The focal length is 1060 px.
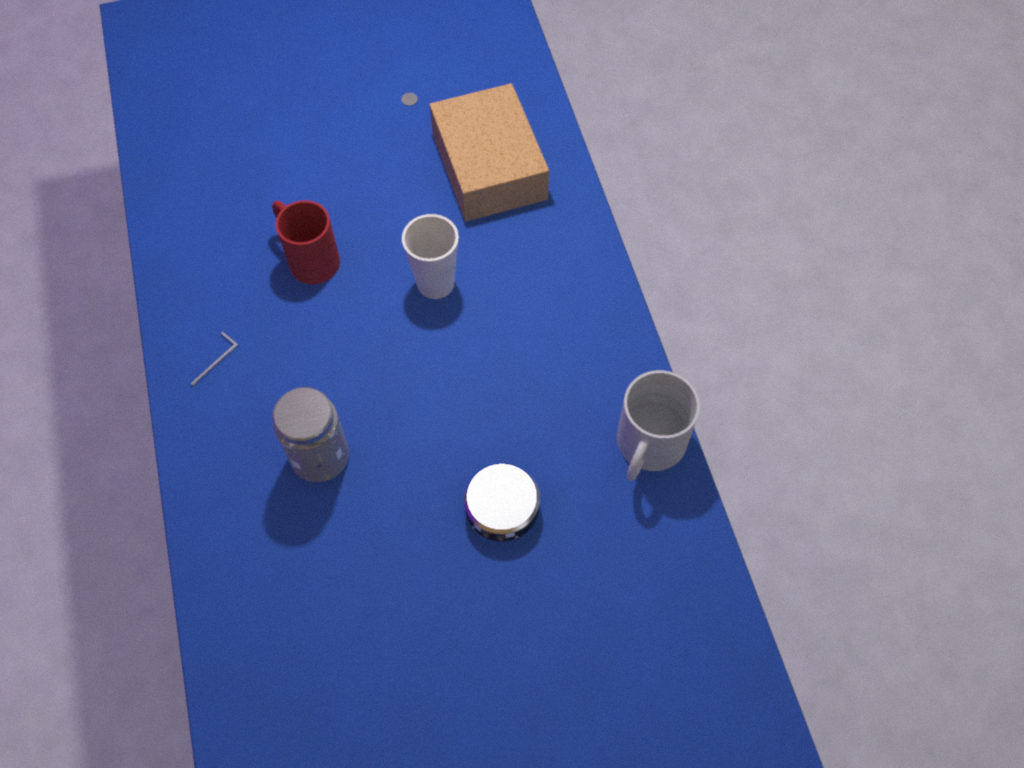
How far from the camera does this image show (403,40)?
154.2 cm

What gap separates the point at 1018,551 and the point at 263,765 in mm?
1409

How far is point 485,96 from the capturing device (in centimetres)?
141.2

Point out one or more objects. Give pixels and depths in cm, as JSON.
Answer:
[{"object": "cup", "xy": [431, 244], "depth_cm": 131.8}, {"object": "can", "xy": [501, 502], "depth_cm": 117.9}]

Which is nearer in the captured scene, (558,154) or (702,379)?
(558,154)

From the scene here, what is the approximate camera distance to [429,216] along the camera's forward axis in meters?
1.275

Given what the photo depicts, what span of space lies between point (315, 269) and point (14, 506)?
967 mm

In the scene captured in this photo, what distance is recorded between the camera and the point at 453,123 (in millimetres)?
1391

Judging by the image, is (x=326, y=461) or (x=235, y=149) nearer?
(x=326, y=461)

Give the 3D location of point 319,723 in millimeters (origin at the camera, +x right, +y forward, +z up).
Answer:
(-201, 1105, -354)

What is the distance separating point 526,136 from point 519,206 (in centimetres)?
9.1

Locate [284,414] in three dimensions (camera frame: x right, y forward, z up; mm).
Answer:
(-244, 1136, -33)

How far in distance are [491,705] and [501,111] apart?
75.5 centimetres

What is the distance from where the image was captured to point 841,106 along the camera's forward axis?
235.2 cm

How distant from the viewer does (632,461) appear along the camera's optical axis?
115.9cm

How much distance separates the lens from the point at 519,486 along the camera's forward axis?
3.896 feet

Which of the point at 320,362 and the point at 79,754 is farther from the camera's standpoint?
the point at 79,754

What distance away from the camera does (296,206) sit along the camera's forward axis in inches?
51.35
